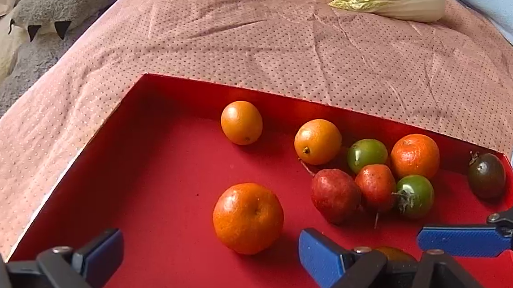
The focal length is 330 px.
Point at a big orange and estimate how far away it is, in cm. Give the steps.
Position in the image: (247, 218)
Edge pixels: (222, 193), (273, 244)
Apparent size = sqrt((273 - 222)**2 + (244 - 193)**2) = 72 px
Physical size ~ 4.0 cm
Depth = focal length * physical size / apparent size = 330 * 4.0 / 72 = 18.3 cm
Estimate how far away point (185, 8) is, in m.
0.414
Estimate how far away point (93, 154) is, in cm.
20.7
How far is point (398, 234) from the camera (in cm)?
19.6
